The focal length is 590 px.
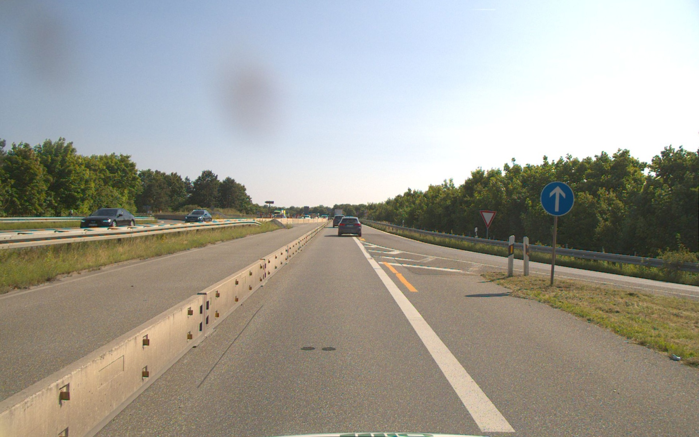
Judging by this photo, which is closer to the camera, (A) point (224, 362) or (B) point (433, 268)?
(A) point (224, 362)

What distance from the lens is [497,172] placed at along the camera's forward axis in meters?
44.1

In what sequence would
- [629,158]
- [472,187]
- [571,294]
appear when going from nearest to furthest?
[571,294] → [629,158] → [472,187]

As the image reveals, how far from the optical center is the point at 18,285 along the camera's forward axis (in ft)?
38.4

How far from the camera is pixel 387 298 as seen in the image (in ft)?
35.8

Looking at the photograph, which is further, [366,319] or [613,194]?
[613,194]

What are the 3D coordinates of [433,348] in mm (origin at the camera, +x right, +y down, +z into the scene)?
(911, 1485, 6866)

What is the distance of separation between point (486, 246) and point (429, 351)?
26.8 meters

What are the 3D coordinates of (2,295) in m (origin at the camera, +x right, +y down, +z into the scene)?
(-6.42, 1.40, 10.68)

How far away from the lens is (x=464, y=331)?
803 cm

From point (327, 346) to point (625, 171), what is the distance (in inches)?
1286

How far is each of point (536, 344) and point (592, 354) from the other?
27.2 inches

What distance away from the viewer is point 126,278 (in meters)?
13.8

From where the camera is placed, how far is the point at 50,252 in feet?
52.7

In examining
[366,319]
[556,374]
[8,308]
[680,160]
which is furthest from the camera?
[680,160]

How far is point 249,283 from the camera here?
10.7 m

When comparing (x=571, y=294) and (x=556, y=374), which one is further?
(x=571, y=294)

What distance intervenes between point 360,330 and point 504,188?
35.8 m

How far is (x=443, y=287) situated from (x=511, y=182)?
106 ft

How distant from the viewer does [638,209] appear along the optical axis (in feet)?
96.9

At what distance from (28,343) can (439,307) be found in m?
6.07

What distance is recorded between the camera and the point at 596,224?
105 feet

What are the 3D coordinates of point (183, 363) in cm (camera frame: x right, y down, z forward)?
(-174, 144, 596)
